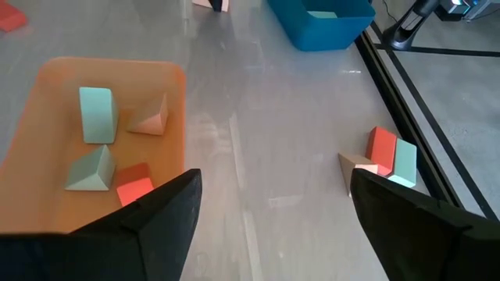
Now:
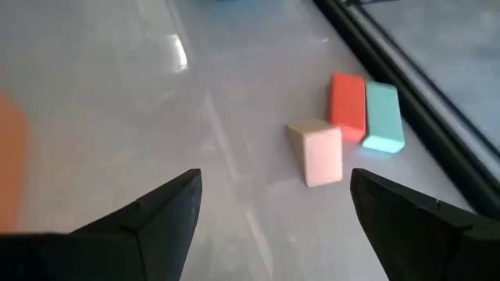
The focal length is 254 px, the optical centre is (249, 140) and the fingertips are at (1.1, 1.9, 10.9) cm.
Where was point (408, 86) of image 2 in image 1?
[426, 147]
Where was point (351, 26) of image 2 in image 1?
[393, 96]
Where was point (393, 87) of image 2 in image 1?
[414, 146]
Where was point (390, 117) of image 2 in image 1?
[408, 165]
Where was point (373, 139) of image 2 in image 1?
[395, 177]
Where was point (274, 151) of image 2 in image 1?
[330, 170]
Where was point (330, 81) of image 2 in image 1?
[372, 131]
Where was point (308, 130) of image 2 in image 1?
[357, 162]
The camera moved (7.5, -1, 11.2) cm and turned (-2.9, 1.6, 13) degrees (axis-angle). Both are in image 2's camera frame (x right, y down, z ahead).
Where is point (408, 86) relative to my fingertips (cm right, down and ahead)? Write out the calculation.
Match in image 1: (426, 147)
Lens distortion: small
Without the rotation = (426, 147) rotated by (2.9, -1.6, -13) degrees = (412, 96)
Shift in y = 96 - 86 = 10 px
Pixels from centre = 96 - 140 = -44 px
Depth = (focal length * move down - pixels from centre * move ahead) / shift = (254 * (-1) - (-44) * 11.2) / 10 = (-254 - (-492.8)) / 10 = 238.8 / 10 = 23.9 cm
Right of the camera ~ 15.2 cm
Down from the camera ~ -5.2 cm
Offset = (right, down, depth) - fingertips = (15.2, -5.2, 23.9) - (1.1, 1.9, 10.9) = (14.1, -7.1, 13.0) cm
Would the fingertips close on that exact spot? no
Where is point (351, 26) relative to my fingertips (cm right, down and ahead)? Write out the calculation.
Match in image 1: (393, 96)
Lens distortion: small
Without the rotation = (393, 96) rotated by (2.9, -1.6, -13) degrees = (371, 53)
Shift in y = 53 - 26 = 27 px
Pixels from centre = 53 - 140 = -87 px
Depth = (focal length * move down - pixels from centre * move ahead) / shift = (254 * (-1) - (-87) * 11.2) / 27 = (-254 - (-974.4)) / 27 = 720.4 / 27 = 26.7 cm
Right of the camera = (x - centre x) * depth / focal length = (351 - 249) * 26.7 / 254 = 10.7 cm
Down from the camera = (y - centre y) * depth / focal length = (26 - 140) * 26.7 / 254 = -12.0 cm
Offset = (right, down, depth) - fingertips = (10.7, -12.0, 26.7) - (1.1, 1.9, 10.9) = (9.6, -13.9, 15.8) cm
Would the fingertips close on that exact spot? no
